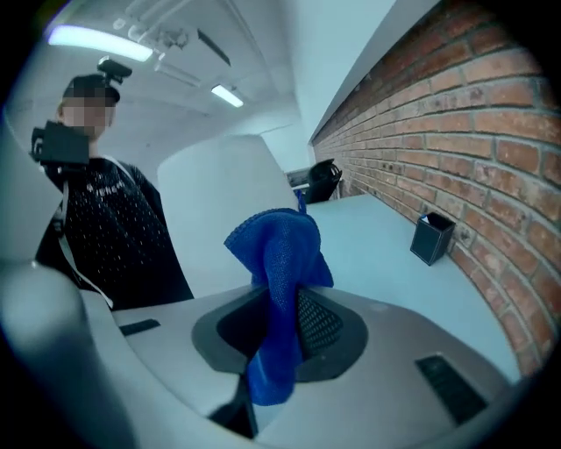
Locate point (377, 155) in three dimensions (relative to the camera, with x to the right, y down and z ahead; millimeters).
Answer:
(546, -368, 616)

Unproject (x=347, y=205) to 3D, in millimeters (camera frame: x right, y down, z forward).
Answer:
(405, -89, 763)

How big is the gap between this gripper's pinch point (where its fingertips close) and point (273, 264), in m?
0.020

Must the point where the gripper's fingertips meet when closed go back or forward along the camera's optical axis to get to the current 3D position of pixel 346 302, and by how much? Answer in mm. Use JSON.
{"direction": "back", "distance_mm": 38}

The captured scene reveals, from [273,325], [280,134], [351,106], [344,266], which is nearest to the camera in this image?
[273,325]

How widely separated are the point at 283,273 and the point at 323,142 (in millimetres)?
2447

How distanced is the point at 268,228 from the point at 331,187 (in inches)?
41.57

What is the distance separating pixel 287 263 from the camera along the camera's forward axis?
98 mm

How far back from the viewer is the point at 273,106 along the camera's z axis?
339.7cm

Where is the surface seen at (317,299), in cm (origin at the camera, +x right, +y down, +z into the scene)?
(2.4, 5.2, 7.8)

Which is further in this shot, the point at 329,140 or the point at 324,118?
the point at 329,140

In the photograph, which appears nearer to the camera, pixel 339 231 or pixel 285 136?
pixel 339 231

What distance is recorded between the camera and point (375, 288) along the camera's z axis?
0.282 meters

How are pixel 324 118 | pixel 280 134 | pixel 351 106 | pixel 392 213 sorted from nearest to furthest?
1. pixel 392 213
2. pixel 351 106
3. pixel 324 118
4. pixel 280 134

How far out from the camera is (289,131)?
3.747 metres

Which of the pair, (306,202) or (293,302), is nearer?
(293,302)

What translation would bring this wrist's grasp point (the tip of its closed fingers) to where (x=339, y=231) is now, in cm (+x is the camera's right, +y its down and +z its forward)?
(26.3, -0.4, 45.1)

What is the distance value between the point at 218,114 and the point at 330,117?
4.308 meters

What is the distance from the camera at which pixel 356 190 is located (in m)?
1.084

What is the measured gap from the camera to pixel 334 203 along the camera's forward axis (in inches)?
33.35

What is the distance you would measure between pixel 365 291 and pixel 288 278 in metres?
0.316

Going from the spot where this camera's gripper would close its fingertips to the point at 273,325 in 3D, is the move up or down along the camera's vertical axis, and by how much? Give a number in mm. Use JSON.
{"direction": "down", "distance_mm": 34}

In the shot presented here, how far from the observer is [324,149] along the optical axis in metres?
2.077

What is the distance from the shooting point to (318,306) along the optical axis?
74mm

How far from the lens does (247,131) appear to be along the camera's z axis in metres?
3.817

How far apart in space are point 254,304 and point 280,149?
4601mm

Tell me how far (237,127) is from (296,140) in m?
2.028
